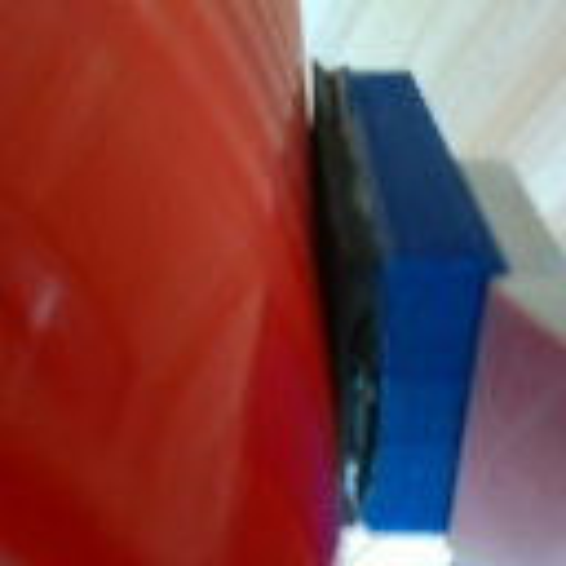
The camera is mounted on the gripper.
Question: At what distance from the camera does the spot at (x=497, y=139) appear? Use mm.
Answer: 391 millimetres.

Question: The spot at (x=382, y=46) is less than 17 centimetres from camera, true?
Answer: No.

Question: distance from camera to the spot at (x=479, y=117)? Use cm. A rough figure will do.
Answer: 38 centimetres.

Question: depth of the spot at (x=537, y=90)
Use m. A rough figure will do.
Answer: 0.37 metres.

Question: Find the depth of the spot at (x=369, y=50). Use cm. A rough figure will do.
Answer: 35 centimetres.

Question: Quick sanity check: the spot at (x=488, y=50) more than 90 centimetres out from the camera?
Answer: No.

